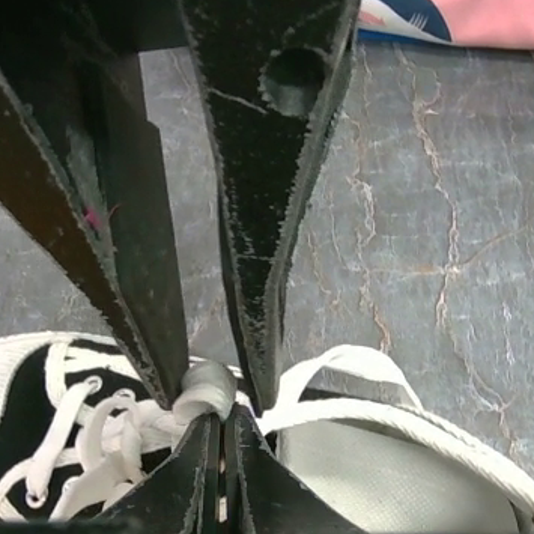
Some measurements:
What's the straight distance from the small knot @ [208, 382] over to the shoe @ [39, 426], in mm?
102 mm.

